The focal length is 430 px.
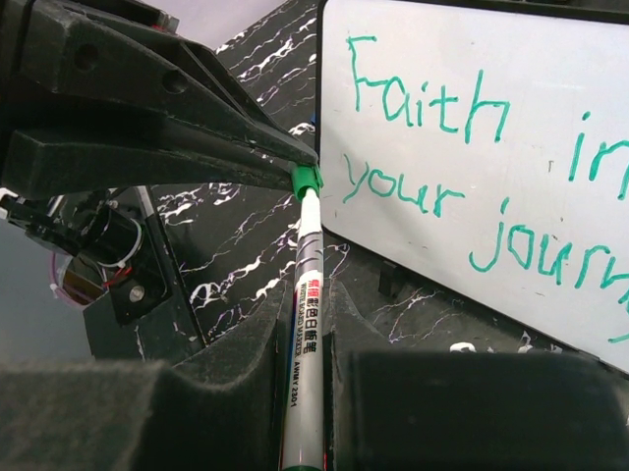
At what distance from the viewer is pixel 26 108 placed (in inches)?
5.26

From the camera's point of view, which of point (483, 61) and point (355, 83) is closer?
point (483, 61)

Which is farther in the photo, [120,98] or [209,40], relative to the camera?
[209,40]

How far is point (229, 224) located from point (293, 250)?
0.09 metres

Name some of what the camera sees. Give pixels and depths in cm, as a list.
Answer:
- marker (308, 295): 13.5 cm
- whiteboard (524, 59): 23.8 cm

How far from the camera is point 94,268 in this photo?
0.53 m

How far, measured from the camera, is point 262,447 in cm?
7.5

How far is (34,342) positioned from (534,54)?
587mm

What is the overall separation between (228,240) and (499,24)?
0.34 m

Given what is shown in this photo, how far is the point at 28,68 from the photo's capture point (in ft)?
0.40

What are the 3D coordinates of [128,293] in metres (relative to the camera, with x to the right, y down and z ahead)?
(-0.214, 0.067, 0.496)

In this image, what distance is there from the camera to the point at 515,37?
23.7 centimetres

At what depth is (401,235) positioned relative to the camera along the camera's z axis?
35.3cm

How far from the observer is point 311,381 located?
0.10 metres

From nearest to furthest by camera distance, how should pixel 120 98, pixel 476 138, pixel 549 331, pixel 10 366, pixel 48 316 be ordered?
pixel 10 366 < pixel 120 98 < pixel 476 138 < pixel 549 331 < pixel 48 316

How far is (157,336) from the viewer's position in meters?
0.46

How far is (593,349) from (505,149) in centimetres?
15.0

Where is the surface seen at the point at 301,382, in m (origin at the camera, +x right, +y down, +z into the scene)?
(-0.003, 0.036, 0.103)
